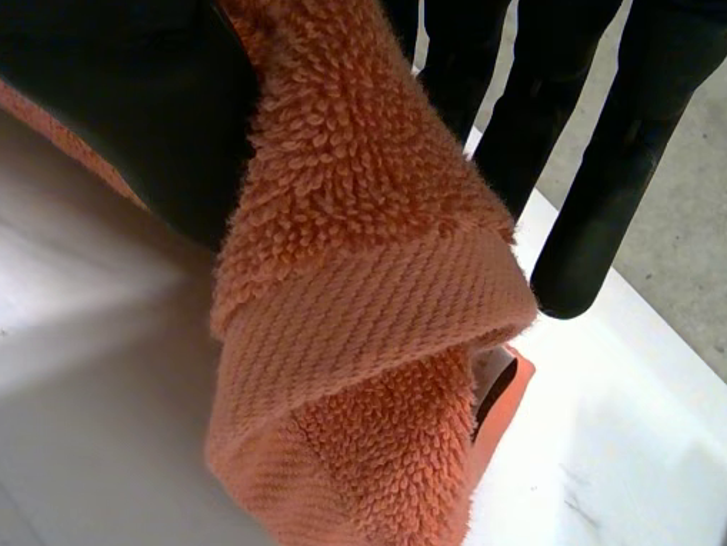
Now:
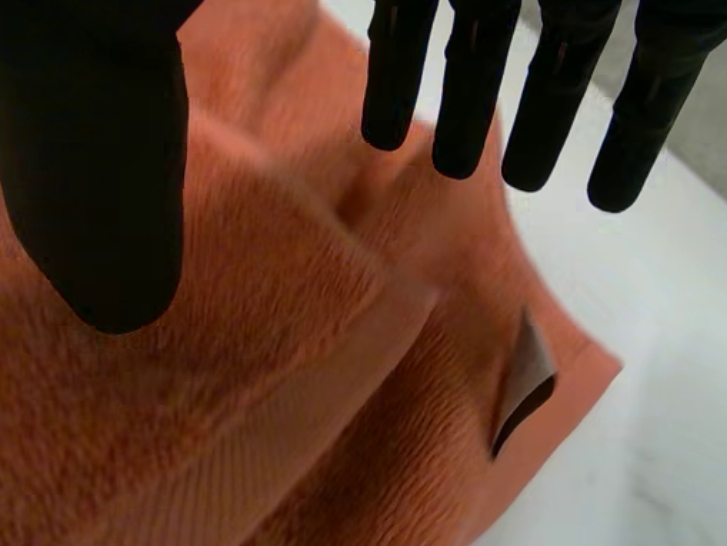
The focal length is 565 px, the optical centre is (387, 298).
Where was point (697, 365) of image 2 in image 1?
[617, 414]
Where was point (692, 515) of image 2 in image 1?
[616, 533]
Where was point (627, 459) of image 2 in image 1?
[564, 480]
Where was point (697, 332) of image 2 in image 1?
[616, 388]
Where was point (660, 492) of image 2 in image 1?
[591, 511]
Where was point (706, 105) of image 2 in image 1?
hidden
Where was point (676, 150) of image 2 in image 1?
hidden
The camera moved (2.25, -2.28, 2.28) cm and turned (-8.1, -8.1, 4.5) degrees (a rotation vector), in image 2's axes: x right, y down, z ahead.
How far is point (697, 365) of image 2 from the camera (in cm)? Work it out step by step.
Match in image 1: (617, 414)
Lens distortion: small
With the camera's turn undone = (617, 414) rotated by (8.1, 8.1, -4.5) degrees = (717, 315)
Shift in y = 315 - 365 = -50 px
Pixels from centre = 315 - 298 = 17 px
Depth = (focal length * move down - pixels from centre * move ahead) / shift = (565 * (-2.28) - 17 * 2.28) / (-50) = (-1288.2 - 38.76) / (-50) = -1326.96 / (-50) = 26.5 cm
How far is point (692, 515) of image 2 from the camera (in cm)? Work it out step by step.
Match in image 1: (616, 533)
Lens distortion: small
With the camera's turn undone = (616, 533) rotated by (8.1, 8.1, -4.5) degrees = (717, 435)
Shift in y = 435 - 515 = -80 px
Pixels from centre = 435 - 298 = 137 px
Depth = (focal length * move down - pixels from centre * move ahead) / shift = (565 * (-2.28) - 137 * 2.28) / (-80) = (-1288.2 - 312.36) / (-80) = -1600.56 / (-80) = 20.0 cm
